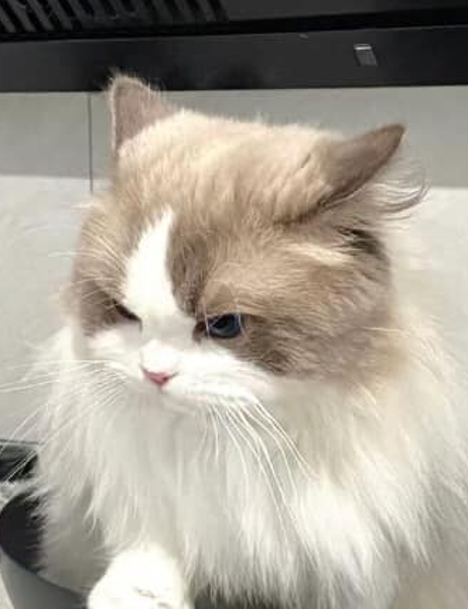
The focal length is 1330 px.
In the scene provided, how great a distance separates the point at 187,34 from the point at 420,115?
0.82 feet

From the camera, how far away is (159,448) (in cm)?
89

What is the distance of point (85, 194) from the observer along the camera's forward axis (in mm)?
1554

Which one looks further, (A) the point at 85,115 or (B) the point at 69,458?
(A) the point at 85,115

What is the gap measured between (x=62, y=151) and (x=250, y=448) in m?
0.78

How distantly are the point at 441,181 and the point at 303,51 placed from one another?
7.6 inches

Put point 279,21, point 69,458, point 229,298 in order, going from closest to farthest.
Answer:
1. point 229,298
2. point 69,458
3. point 279,21

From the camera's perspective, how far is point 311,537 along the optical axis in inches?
34.4

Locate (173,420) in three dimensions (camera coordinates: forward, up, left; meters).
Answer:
(0.88, -0.08, 0.04)

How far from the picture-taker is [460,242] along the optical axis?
135 cm

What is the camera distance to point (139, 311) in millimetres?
841

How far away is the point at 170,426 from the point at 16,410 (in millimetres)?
827

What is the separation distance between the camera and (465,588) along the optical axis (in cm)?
96

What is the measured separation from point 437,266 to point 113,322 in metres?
0.26

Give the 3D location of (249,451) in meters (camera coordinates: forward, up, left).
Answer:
(0.87, -0.10, -0.01)

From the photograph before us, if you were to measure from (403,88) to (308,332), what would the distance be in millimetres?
617

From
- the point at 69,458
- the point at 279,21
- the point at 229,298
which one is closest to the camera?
the point at 229,298

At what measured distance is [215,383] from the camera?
2.67 ft

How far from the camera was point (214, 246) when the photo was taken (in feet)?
2.72

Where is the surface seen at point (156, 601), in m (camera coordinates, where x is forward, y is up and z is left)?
(0.85, -0.19, 0.05)

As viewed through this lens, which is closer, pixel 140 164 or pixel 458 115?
pixel 140 164

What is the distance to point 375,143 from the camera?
2.67ft
